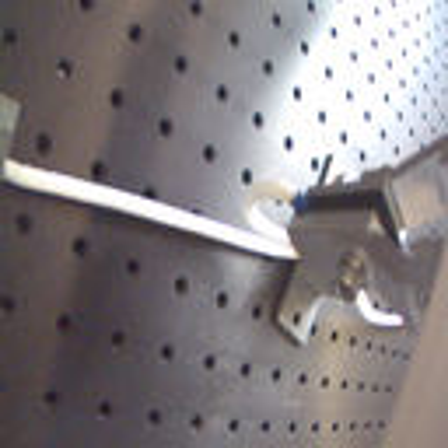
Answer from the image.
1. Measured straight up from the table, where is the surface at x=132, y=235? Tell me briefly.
Its height is 0.0 centimeters.
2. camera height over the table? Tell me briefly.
It's 14.8 centimeters up.
